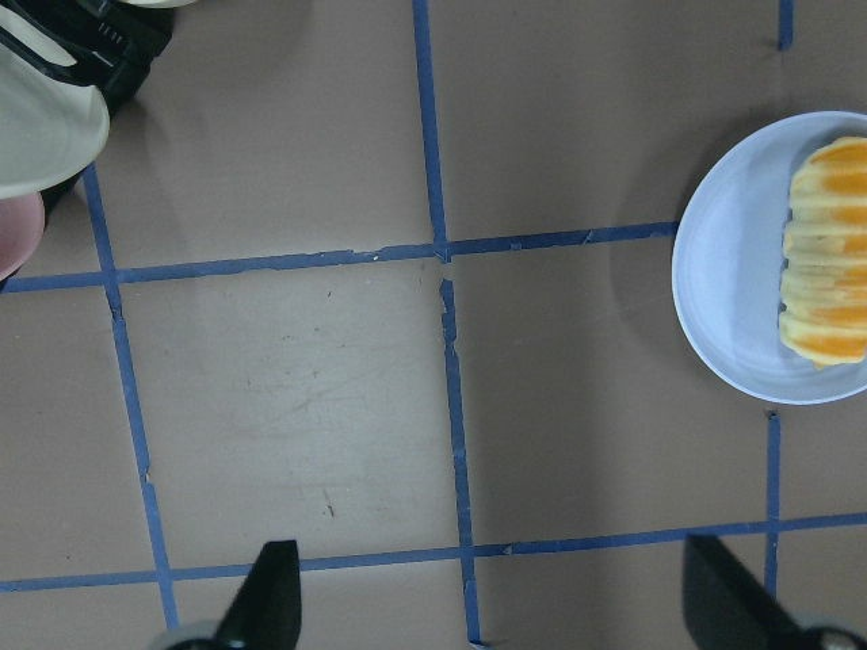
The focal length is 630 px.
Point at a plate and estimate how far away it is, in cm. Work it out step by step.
Location: (726, 263)
Endpoints: (769, 125), (769, 400)
Span in pixels = 400 - 125 = 275 px
Physical span ≈ 19.7 cm
Depth = focal length * physical span / span in pixels = 630 * 19.7 / 275 = 45.1 cm
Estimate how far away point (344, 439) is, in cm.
48.7
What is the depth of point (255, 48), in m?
0.42
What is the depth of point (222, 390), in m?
0.48
